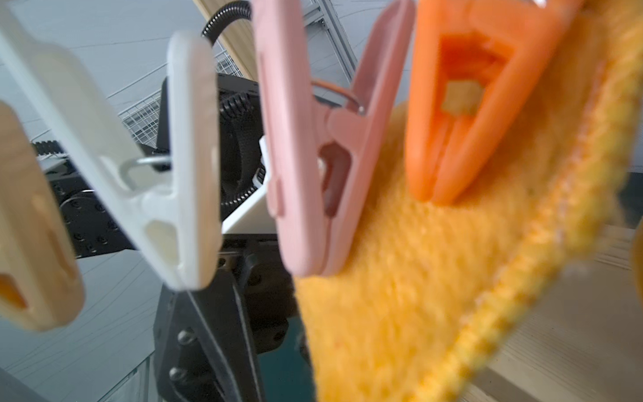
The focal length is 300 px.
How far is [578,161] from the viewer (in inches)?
1.99

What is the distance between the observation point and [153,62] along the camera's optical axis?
2.010 ft

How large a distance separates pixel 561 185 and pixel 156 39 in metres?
0.728

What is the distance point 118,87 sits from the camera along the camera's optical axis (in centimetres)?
59.8

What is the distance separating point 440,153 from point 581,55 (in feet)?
0.098

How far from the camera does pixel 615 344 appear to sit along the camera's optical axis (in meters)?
0.279

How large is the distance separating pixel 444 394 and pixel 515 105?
5.5cm

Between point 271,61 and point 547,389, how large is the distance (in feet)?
1.251

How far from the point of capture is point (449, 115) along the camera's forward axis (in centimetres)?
5.7

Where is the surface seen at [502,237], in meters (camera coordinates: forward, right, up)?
(0.057, 0.036, -0.007)

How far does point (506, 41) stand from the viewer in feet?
0.163

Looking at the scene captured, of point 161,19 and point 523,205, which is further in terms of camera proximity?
point 161,19

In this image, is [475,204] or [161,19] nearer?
[475,204]

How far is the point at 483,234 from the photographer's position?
0.059 meters

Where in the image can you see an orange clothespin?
(473, 91)

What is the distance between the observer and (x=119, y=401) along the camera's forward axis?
2.100 ft

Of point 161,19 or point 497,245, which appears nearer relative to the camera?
point 497,245

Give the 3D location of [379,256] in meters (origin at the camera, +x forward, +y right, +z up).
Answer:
(0.073, 0.015, -0.012)
